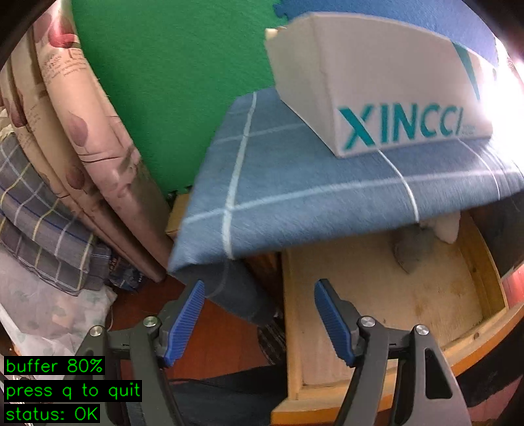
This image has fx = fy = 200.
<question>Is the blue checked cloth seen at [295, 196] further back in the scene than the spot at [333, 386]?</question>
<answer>no</answer>
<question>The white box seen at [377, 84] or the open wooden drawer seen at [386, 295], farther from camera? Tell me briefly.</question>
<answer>The open wooden drawer, by depth.</answer>
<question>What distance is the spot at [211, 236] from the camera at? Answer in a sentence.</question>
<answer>The spot at [211, 236] sits about 131 millimetres away.</answer>
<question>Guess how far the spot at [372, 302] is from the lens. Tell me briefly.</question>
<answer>265 millimetres from the camera.</answer>
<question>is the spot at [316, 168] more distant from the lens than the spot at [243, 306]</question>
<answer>no</answer>
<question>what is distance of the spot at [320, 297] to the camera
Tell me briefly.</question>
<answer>Looks like 99 millimetres.</answer>
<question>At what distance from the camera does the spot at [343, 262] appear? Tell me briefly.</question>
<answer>Roughly 323 millimetres from the viewpoint.</answer>
